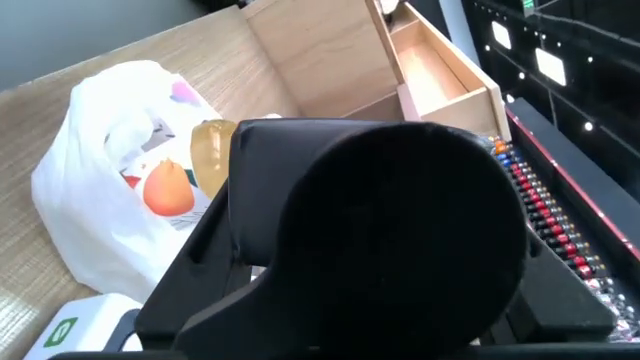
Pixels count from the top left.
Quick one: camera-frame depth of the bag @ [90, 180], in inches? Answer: 8.1 inches
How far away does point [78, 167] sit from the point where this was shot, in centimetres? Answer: 20.8 centimetres
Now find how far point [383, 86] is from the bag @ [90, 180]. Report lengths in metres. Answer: 0.672 metres
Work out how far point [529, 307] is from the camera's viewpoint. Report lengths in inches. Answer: 2.8 inches
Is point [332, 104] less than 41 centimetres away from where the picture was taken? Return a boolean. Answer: False
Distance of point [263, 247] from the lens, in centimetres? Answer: 7.4 centimetres
